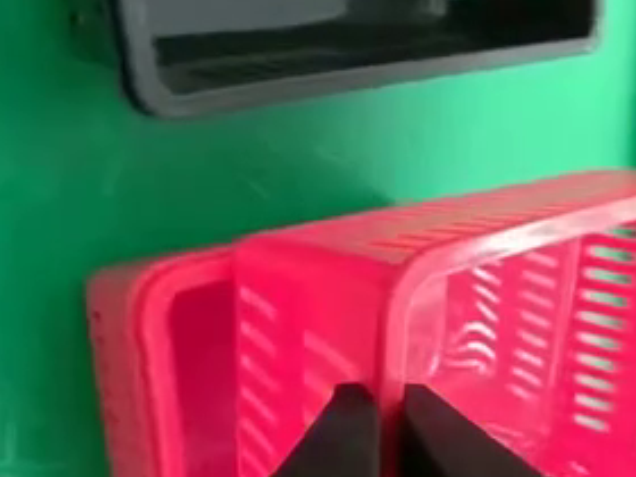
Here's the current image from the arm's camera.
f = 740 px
Estimate the distance from the camera to pixel (450, 337).
=> 0.226 m
Say the depth of pixel (325, 271).
=> 0.110 m
Find out if pixel (369, 12) is farther than 0.4 m from the camera
=> no
depth check: pixel (160, 30) vs pixel (459, 323), which is farther
=> pixel (459, 323)
